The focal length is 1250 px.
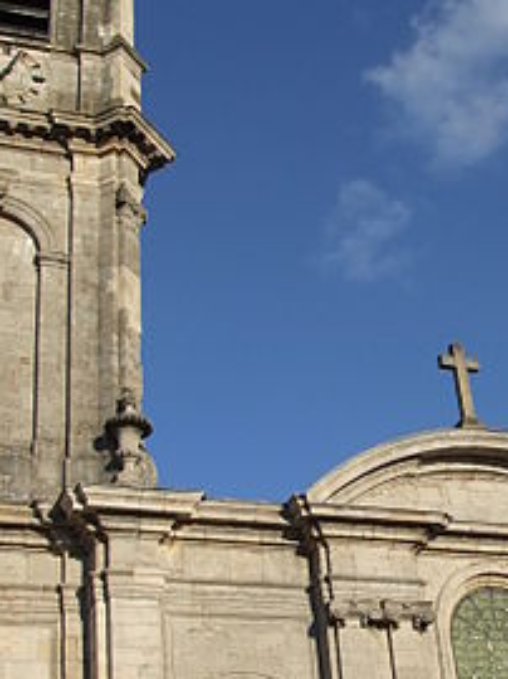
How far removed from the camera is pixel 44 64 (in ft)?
65.6

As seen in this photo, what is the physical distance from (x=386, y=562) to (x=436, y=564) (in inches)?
42.4

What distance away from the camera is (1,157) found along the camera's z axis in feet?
61.9

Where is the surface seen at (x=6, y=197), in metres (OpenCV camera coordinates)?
(-3.60, -2.06, 18.48)

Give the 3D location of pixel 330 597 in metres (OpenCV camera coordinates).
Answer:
(1.00, 3.36, 16.17)

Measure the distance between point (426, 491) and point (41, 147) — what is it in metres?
7.70

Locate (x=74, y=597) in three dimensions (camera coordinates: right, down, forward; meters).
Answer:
(-2.21, 3.17, 15.37)

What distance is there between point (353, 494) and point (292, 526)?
1.06 m

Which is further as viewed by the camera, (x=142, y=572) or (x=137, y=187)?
(x=137, y=187)

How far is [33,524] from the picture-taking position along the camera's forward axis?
15526 mm

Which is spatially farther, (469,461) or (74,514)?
(469,461)

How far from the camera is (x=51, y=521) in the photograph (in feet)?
51.2

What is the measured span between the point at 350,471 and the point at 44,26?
30.3ft

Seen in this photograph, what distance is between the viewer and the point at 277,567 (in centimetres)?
1648

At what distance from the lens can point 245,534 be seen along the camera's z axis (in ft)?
53.8

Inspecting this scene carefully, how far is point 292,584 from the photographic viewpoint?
1642 centimetres

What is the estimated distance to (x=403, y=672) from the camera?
52.2ft

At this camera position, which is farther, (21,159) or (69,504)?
(21,159)

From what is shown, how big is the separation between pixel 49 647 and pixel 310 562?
368 centimetres

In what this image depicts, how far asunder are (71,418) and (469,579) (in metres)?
6.00

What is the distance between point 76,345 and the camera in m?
17.5
